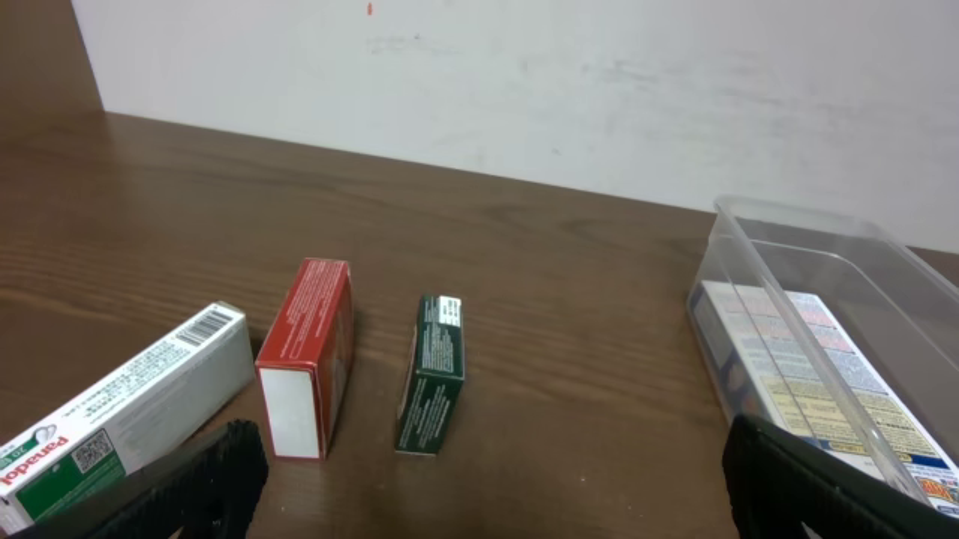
The side of the gripper that the white box at 131,418 is on is the left.
The axial distance from the jaws to the container at 824,312 is 261 mm.
I need to move sideways to line up with the container at 824,312, and the move is 272 mm right.
For the fingertips to be even with the white box at 131,418, the arm must advance 96 mm.
Distance from the fingertips to the red box at 304,361: 151 mm.
